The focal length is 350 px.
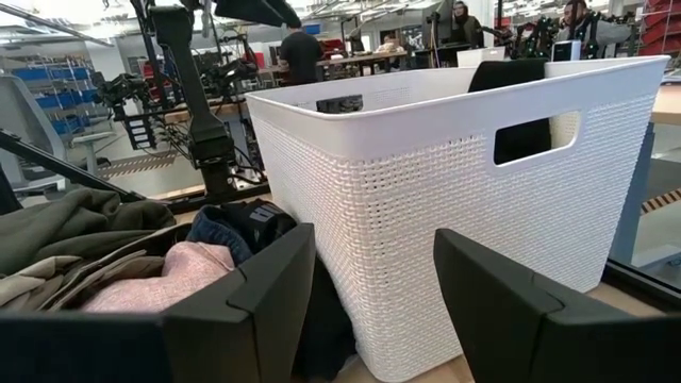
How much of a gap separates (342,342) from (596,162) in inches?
8.98

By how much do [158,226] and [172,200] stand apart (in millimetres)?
298

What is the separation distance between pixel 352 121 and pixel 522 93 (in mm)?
102

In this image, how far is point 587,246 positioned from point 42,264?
0.45 m

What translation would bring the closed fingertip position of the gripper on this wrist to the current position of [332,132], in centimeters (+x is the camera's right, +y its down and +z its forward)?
(-1.4, -4.8, 6.4)

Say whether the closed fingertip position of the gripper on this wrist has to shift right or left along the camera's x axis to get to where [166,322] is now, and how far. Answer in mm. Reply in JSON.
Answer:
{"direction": "left", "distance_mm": 28}

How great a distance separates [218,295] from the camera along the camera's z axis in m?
0.06

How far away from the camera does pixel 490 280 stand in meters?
0.07

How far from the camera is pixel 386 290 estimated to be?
213 mm

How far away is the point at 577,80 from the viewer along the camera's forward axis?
204 mm

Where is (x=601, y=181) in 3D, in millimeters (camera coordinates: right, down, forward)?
(196, -7, 255)

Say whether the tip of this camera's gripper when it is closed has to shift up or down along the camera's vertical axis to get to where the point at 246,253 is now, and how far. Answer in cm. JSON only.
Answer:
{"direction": "down", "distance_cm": 3.9}

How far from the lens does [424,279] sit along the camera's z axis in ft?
0.72

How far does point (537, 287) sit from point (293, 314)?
55mm

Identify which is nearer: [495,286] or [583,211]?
[495,286]

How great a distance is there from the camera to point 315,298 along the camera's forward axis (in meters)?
0.27

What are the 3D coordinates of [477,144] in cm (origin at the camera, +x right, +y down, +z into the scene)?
(7.7, -2.6, 19.3)

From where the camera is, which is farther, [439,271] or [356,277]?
[356,277]

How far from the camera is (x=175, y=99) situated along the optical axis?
7.334 feet

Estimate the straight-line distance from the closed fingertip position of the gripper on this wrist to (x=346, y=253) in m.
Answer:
0.11

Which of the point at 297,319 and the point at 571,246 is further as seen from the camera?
the point at 571,246

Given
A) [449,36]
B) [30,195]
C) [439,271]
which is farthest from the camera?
[449,36]

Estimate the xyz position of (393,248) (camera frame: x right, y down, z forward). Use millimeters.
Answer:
(31, 34, 201)

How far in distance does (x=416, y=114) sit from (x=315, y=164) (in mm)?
72

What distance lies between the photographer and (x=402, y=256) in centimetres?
20.6

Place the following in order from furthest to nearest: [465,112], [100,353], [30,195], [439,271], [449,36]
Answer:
1. [449,36]
2. [30,195]
3. [465,112]
4. [439,271]
5. [100,353]

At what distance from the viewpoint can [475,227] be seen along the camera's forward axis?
219mm
